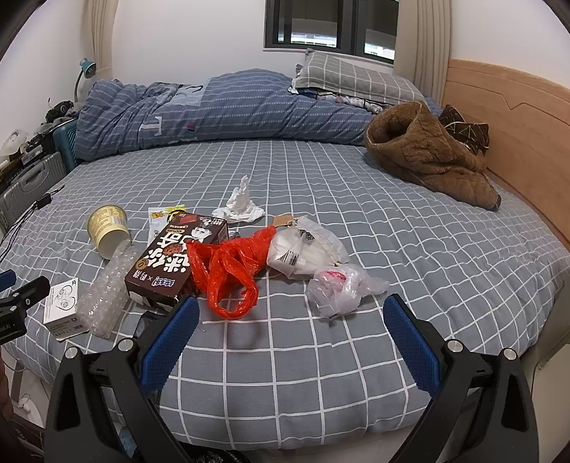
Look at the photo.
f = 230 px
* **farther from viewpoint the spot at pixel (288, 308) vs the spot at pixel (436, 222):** The spot at pixel (436, 222)
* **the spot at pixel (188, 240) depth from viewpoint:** 11.4 inches
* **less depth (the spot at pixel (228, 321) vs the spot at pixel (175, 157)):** The spot at pixel (228, 321)
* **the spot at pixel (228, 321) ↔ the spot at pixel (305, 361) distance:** 3.7 inches
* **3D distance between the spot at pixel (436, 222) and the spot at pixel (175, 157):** 33.5 inches
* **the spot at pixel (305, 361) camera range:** 8.2 inches
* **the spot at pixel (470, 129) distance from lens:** 23.8 inches
